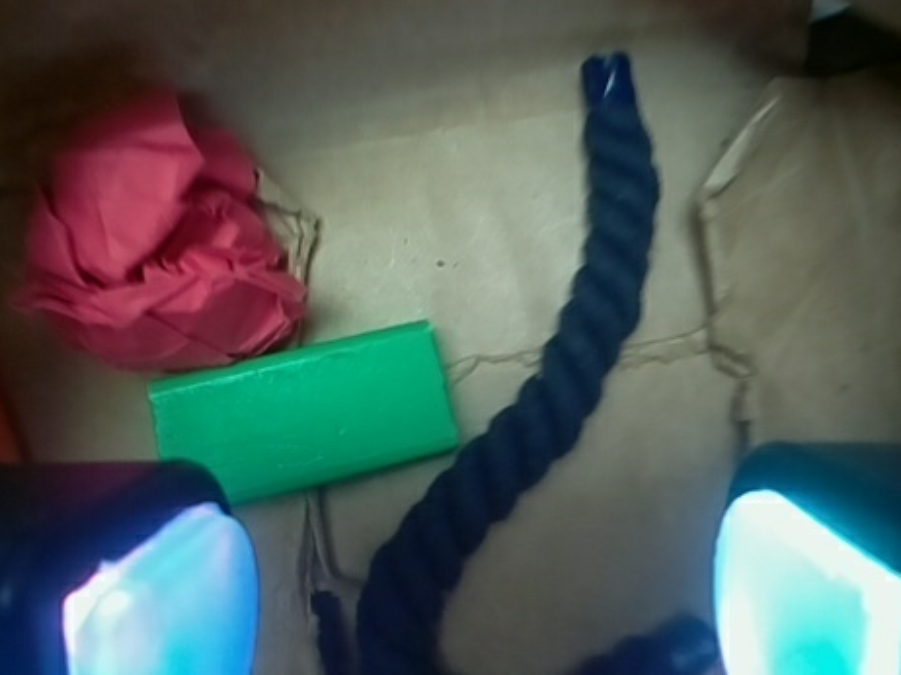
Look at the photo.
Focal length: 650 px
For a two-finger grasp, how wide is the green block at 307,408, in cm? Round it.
3 cm.
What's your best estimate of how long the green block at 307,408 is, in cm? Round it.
6 cm.
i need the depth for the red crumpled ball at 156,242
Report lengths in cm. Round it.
12 cm.
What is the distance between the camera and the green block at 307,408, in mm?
137 mm.
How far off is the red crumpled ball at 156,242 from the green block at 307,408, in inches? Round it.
2 in.
